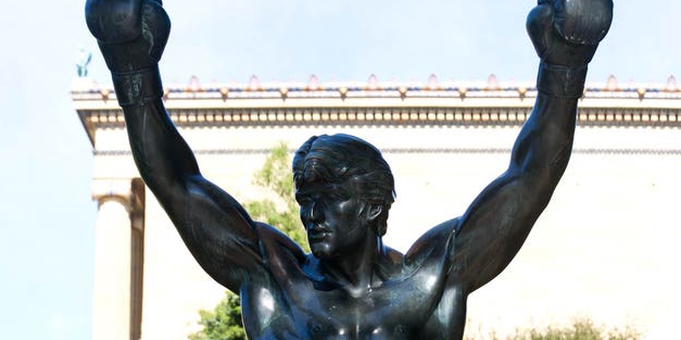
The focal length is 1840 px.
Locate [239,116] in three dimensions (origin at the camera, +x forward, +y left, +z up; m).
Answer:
(50.31, 2.77, 1.46)

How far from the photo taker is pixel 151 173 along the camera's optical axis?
3.86 m

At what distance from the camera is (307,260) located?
3.92 metres

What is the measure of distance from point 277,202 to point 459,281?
134ft

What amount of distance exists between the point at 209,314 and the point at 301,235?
3796mm

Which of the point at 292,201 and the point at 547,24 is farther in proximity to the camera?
the point at 292,201

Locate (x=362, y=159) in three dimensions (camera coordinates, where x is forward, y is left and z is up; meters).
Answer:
(3.76, -0.04, 0.02)

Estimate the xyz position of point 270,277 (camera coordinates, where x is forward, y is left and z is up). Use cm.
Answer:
(385, 15, -23)

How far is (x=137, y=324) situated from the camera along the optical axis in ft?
170

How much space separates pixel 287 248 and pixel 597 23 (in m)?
0.80

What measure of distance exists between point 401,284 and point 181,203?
0.49 m

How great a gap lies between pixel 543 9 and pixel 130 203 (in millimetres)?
47170

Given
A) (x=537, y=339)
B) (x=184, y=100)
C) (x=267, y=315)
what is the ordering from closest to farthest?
(x=267, y=315)
(x=537, y=339)
(x=184, y=100)

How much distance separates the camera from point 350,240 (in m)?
3.75

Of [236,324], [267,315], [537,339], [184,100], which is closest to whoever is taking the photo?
[267,315]

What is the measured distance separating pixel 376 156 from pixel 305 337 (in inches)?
15.7

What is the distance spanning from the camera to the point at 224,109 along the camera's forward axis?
5012cm

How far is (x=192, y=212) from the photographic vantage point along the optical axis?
12.7ft

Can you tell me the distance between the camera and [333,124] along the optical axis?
50061 millimetres

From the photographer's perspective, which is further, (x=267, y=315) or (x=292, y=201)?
(x=292, y=201)

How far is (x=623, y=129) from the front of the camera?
165 ft

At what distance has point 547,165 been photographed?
3850 mm

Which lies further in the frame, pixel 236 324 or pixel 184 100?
pixel 184 100
